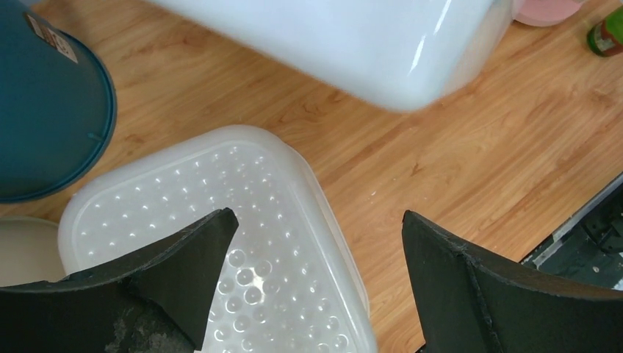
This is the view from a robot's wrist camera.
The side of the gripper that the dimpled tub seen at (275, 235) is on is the left.
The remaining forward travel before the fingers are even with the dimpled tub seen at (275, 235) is 6.3cm.
